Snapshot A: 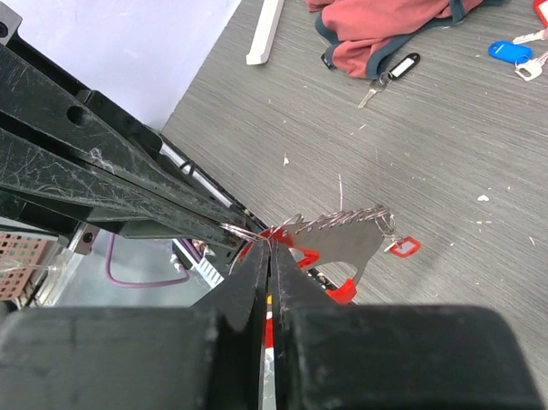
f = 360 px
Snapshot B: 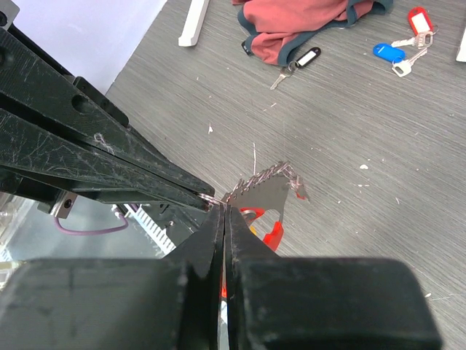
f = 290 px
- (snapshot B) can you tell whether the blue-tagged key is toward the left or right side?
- right
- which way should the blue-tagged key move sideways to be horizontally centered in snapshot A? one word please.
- left
